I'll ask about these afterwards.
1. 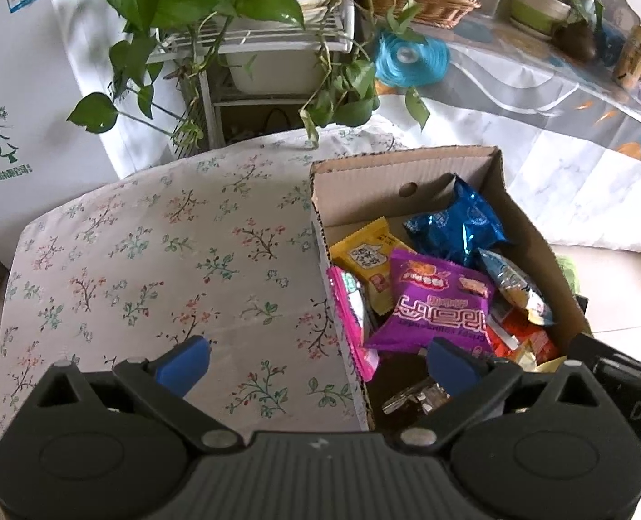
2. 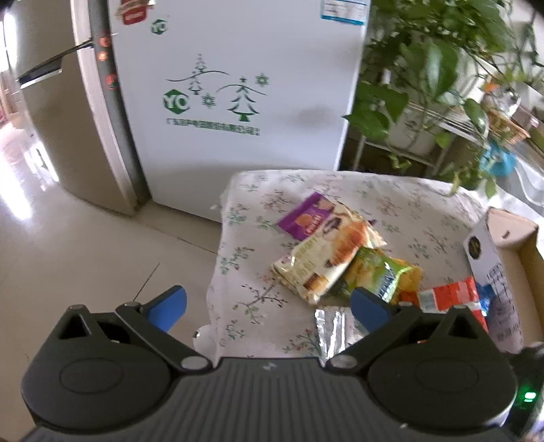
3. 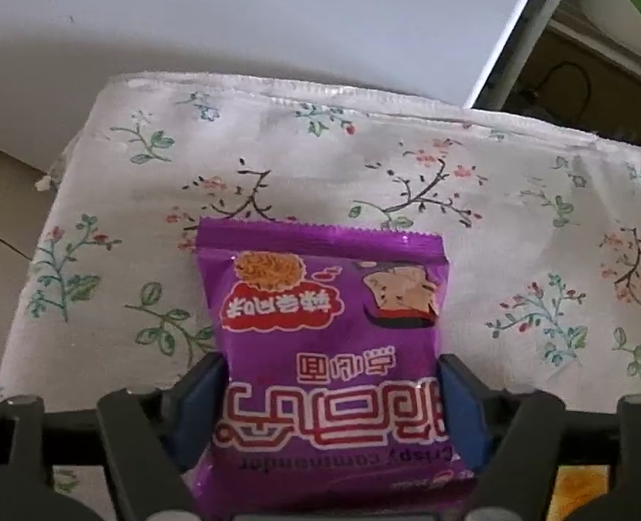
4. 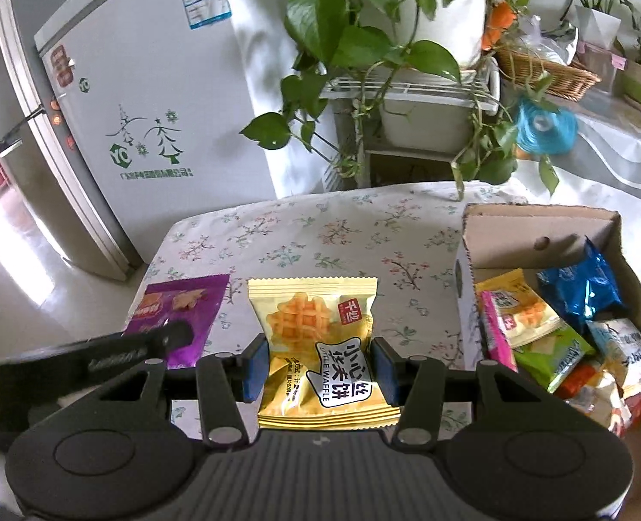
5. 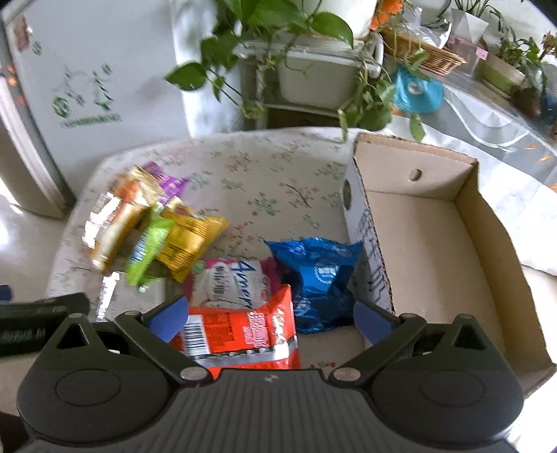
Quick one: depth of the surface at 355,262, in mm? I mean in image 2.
283 mm, roughly.
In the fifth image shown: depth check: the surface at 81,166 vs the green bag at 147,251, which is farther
The farther one is the surface at 81,166.
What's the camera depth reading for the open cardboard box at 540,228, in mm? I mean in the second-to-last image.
Roughly 255 mm from the viewpoint.
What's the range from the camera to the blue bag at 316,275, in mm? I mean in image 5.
The depth is 192 mm.
